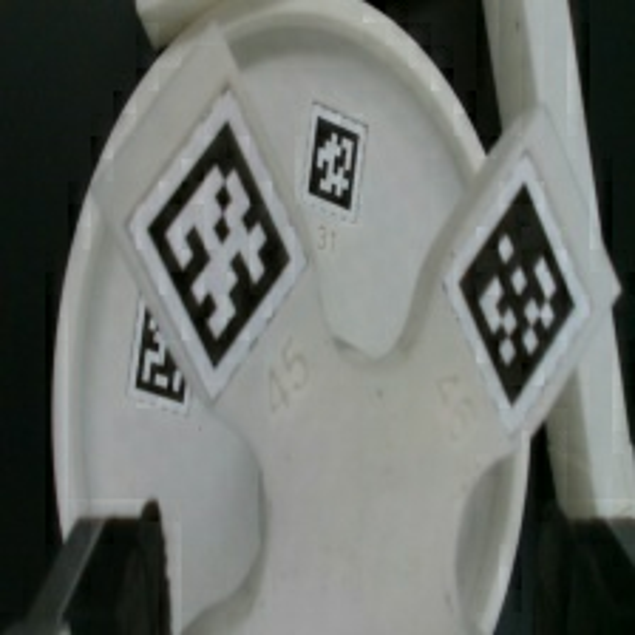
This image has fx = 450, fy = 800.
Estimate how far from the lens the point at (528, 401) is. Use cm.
9.0cm
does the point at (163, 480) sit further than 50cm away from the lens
no
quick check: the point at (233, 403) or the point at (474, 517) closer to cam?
the point at (233, 403)
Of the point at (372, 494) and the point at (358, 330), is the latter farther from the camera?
yes
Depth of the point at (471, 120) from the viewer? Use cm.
21.5cm
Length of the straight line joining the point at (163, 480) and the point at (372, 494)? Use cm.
13.6cm
